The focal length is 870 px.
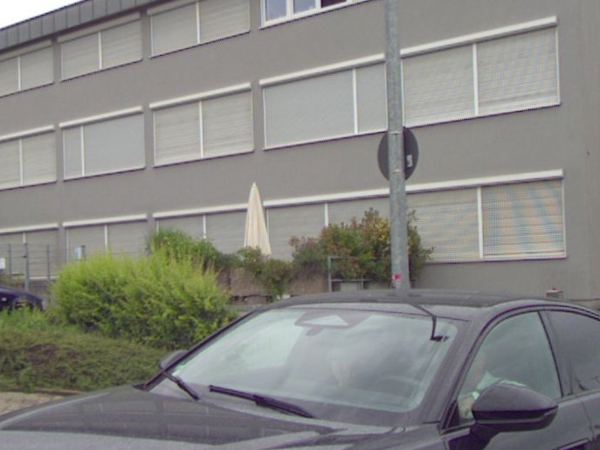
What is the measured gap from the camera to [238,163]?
24.4m

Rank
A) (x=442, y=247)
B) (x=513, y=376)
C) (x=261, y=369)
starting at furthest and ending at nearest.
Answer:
(x=442, y=247), (x=261, y=369), (x=513, y=376)

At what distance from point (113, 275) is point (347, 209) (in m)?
11.5

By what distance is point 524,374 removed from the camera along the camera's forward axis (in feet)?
13.9

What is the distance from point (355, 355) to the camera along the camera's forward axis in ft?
15.5

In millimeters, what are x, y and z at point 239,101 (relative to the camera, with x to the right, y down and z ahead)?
(-1736, -3316, 24536)

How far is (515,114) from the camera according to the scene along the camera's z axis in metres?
20.6

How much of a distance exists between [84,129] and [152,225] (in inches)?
170

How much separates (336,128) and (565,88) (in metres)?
5.52

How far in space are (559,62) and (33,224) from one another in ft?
56.4

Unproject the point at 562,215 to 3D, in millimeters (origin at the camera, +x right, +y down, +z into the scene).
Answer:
(5539, -176, 20105)

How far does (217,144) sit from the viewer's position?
2489cm

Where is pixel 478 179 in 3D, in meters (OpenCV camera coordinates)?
(3.95, -0.97, 20.87)

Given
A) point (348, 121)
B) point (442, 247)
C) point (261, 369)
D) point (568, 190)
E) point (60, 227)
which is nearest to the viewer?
point (261, 369)

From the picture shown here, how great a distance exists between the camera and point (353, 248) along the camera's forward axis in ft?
60.8

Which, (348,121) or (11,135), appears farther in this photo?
(11,135)

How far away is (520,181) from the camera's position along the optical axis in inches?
809

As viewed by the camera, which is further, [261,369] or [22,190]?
[22,190]

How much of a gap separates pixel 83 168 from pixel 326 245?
1195 centimetres

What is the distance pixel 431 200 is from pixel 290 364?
56.2 feet

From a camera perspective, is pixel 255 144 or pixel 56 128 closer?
pixel 255 144

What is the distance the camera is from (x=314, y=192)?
2309 cm

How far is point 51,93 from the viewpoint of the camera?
28554 mm
